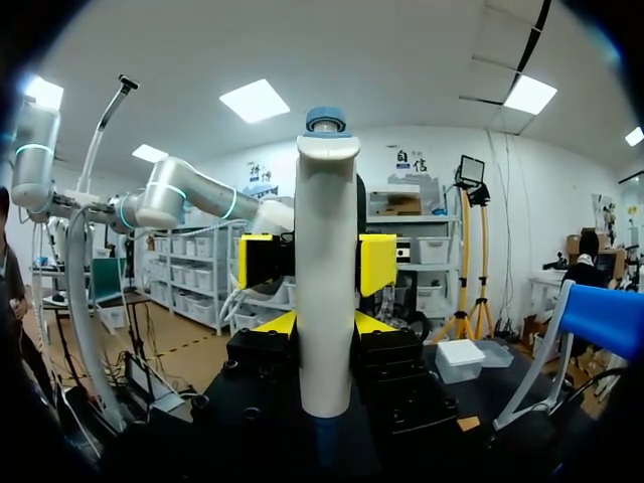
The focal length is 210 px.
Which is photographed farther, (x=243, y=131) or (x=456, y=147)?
(x=243, y=131)

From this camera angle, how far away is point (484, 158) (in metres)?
1.965

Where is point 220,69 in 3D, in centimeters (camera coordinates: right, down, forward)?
(-95.3, -149.3, 130.4)

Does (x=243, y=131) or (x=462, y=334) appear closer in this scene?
(x=462, y=334)

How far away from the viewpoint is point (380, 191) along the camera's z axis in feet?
6.086

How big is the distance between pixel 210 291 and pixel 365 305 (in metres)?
1.851

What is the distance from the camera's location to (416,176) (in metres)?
2.197

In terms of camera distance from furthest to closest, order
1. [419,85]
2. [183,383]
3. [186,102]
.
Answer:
[186,102] → [419,85] → [183,383]

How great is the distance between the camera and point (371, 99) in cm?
186.1

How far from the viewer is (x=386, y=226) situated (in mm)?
2151

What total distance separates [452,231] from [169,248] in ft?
12.256

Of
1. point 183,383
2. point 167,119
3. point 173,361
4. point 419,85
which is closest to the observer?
point 183,383

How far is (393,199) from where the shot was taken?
80.43 inches

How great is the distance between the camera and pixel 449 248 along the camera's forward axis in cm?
169.5

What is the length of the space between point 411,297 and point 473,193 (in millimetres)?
1209

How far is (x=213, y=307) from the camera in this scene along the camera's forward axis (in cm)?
225.0

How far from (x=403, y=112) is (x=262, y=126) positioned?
5.714ft

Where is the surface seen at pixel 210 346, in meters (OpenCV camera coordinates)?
(-1.237, 1.196, 1.801)

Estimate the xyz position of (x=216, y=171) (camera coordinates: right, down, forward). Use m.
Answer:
(-1.819, -1.055, 3.090)

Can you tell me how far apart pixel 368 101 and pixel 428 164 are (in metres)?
0.986

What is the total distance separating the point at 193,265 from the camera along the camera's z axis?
2625 mm

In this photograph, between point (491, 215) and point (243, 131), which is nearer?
point (491, 215)

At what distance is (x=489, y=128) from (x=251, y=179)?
340.9 cm
